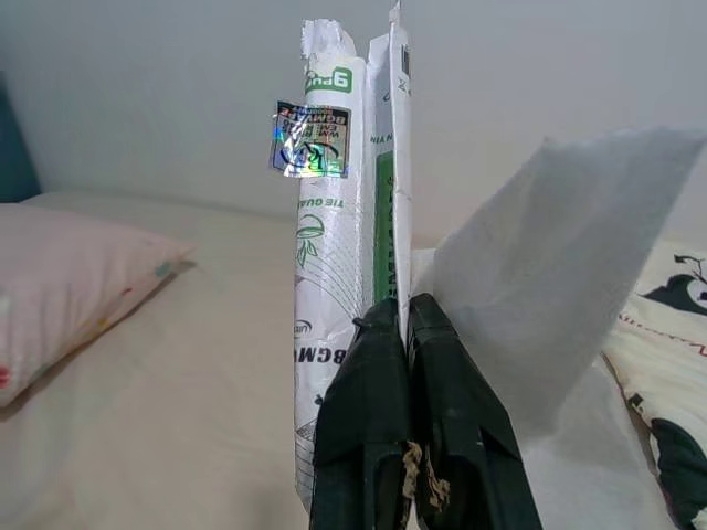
1. From this vantage point, how far off is the white tissue at x=551, y=299 (cm)?
9 cm
2. Where along the depth axis is the packet at x=347, y=287, counting from the camera (cm)?
11 cm
3. When you look at this picture and think about how far things are from the camera, which would you say is nearer, the spot at pixel x=28, y=493 or the spot at pixel x=349, y=109?
the spot at pixel x=349, y=109
4. Please report the distance between the lens and the spot at pixel x=537, y=248. In cm, please.
9 cm
5. In this picture, how far from the camera is the spot at pixel x=230, y=490 (cm)?
50 cm
6. Work out how far the spot at pixel x=362, y=240 is from the camera's viewpoint. In cm, please.
12 cm
7. How far back from the lens is the spot at pixel x=444, y=251 (cm)?
12 cm
